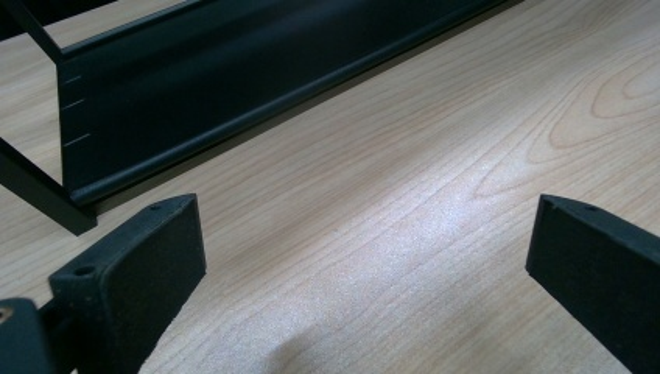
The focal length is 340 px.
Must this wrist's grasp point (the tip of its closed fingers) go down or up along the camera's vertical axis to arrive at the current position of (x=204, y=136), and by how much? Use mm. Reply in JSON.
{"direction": "up", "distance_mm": 40}

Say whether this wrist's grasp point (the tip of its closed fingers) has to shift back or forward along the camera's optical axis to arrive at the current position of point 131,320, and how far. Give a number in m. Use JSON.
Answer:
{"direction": "back", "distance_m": 0.049}

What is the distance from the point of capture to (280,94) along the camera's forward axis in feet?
0.765

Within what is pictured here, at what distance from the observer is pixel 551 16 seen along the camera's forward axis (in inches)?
10.95

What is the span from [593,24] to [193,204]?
0.326 meters

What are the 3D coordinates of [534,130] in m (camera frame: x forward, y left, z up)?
(0.201, -0.122, 0.034)

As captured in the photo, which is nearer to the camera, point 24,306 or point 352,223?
point 24,306

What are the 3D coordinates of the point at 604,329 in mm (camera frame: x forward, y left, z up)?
(70, -58, -30)

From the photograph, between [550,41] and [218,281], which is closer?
[218,281]

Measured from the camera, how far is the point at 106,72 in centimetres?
29.8

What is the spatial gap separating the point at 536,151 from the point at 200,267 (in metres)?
0.186

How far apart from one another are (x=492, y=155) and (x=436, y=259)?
0.076m

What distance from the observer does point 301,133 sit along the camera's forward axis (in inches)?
8.93

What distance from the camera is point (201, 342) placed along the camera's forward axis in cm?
14.8

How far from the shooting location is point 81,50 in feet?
1.100

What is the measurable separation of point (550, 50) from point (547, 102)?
0.207 ft

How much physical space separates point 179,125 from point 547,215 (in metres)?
0.218

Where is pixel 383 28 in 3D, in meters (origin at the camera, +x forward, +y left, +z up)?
(0.271, -0.043, 0.127)

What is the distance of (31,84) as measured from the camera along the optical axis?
1.068ft

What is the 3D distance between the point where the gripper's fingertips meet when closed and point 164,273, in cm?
6.1

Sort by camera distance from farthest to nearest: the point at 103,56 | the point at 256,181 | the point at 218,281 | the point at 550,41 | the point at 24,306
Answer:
the point at 103,56, the point at 550,41, the point at 256,181, the point at 218,281, the point at 24,306

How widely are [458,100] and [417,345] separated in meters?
0.160

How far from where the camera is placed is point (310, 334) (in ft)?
0.474

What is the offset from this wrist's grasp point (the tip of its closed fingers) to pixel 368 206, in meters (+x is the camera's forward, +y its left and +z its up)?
(0.069, -0.011, -0.003)

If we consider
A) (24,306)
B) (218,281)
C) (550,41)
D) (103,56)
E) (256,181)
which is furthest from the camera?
(103,56)

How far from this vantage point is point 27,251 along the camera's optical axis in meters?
0.192

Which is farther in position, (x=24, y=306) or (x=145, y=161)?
(x=145, y=161)
